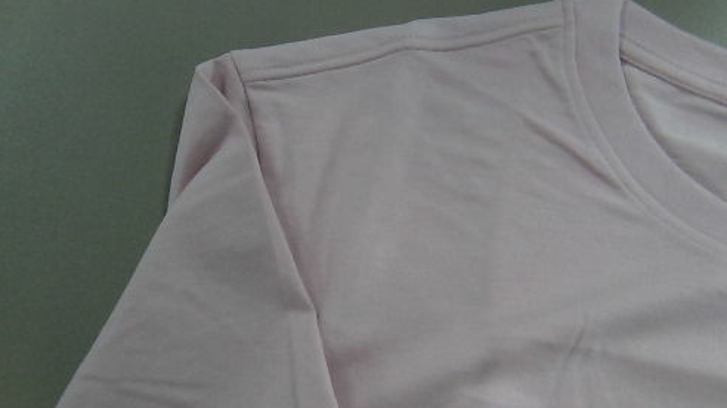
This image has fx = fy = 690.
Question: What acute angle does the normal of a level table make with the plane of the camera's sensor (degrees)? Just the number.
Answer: 66

